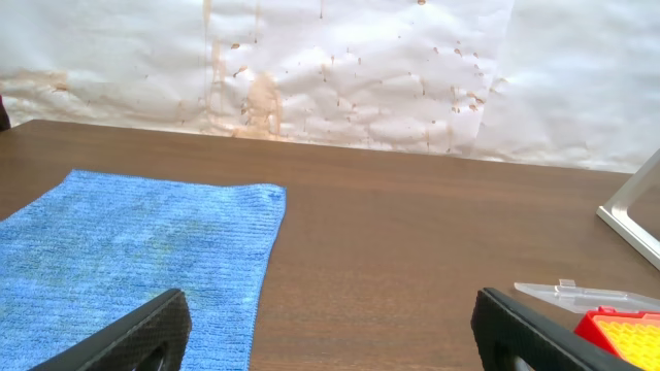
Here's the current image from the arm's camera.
Question: Would the hand remain short of the cloth at (122,237) following a 30 centimeters forward move along its axis? Write 1 for yes and 0 for no.
Answer: 0

Question: Give the horizontal offset in the image from the fingertips to the cloth at (122,237). Give it in cm. Use a full sentence.
Answer: The side-to-side move that centers the gripper on the cloth at (122,237) is 23.2 centimeters to the left.

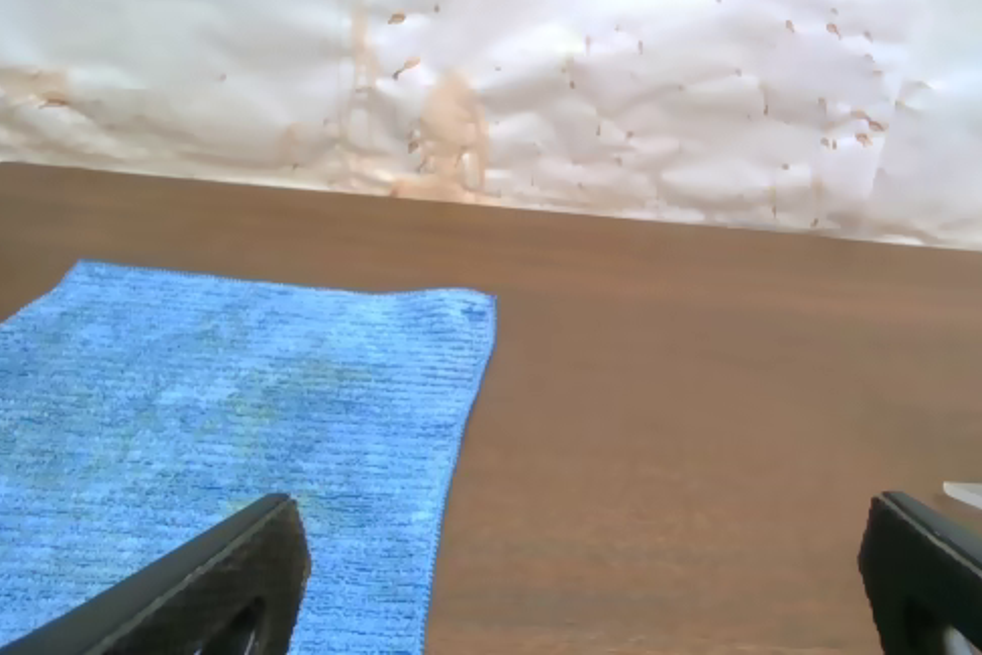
Question: Would the hand remain short of the cloth at (174,393) following a 34 centimeters forward move along its axis? Write 1 for yes and 0 for no.
Answer: 0

Question: Give the horizontal offset in the image from the fingertips to the cloth at (174,393). Give it in cm. Use a full sentence.
Answer: The side-to-side move that centers the gripper on the cloth at (174,393) is 23.2 centimeters to the left.

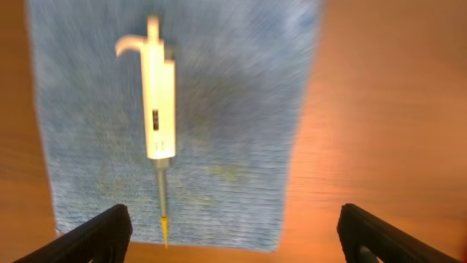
Question: Would the hand remain short of the cloth at (241,41) following a 30 centimeters forward move along its axis? Write 1 for yes and 0 for no.
Answer: 0

